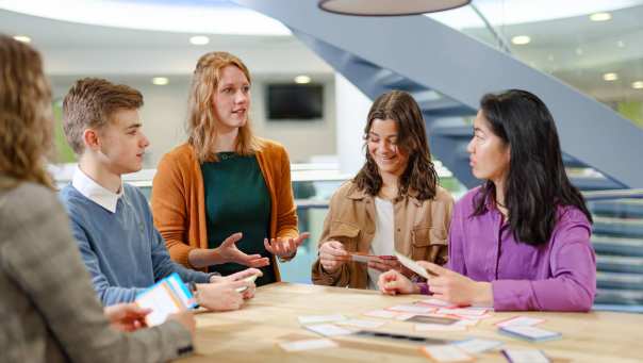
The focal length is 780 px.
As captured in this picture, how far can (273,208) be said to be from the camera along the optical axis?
3.17 meters

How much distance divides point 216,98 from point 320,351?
1.48 metres

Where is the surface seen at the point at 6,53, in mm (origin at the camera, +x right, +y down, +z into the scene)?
(-558, -227, 1388)

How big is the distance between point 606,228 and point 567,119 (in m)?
1.13

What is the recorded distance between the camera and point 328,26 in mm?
5703

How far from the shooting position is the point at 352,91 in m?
9.20

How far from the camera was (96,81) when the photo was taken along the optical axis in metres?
2.45

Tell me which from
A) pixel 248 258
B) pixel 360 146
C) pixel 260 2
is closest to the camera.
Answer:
pixel 248 258

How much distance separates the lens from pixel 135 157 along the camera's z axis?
239 cm

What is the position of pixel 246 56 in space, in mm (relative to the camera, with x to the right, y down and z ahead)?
(-1141, -1893, 11891)

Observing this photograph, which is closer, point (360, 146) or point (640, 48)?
point (640, 48)

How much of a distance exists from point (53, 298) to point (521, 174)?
1531 mm

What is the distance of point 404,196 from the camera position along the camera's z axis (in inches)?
120

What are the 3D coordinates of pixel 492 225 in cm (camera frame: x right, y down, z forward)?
(55, 14, 252)

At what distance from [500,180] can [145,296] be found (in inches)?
47.6

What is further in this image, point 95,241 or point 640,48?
point 640,48

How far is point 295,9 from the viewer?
5.75 metres

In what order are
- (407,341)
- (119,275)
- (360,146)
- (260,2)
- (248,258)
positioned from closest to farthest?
(407,341)
(119,275)
(248,258)
(260,2)
(360,146)

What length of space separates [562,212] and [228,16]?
8409 mm

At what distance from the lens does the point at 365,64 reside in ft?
21.0

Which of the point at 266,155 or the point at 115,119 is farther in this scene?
the point at 266,155

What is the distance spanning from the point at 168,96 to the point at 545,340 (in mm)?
12046

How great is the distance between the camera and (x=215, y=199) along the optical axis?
10.1 ft
